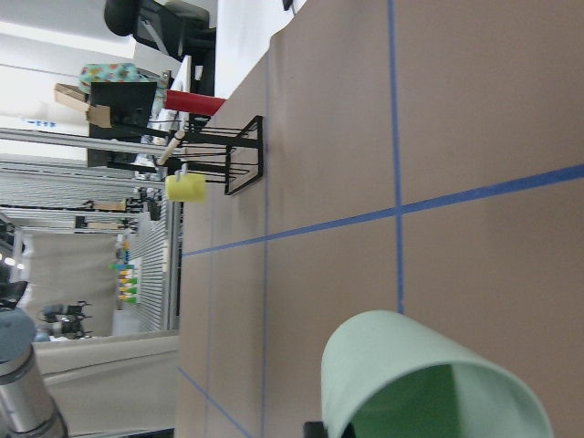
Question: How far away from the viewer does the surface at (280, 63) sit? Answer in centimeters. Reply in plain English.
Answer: The camera is separated from the surface at (280, 63) by 81.9 centimeters.

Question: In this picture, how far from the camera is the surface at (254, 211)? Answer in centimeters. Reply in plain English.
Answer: The surface at (254, 211) lies at roughly 91.2 centimeters from the camera.

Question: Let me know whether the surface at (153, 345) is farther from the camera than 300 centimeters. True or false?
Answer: false

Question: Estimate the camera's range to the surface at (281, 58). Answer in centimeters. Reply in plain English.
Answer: From the lens, the surface at (281, 58) is about 81.5 centimeters away.

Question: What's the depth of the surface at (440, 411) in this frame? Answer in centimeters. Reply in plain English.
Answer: Seen from the camera, the surface at (440, 411) lies at a depth of 20.4 centimeters.

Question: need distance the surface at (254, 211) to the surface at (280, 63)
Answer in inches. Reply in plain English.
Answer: The surface at (280, 63) lies at a distance from the surface at (254, 211) of about 12.1 inches.

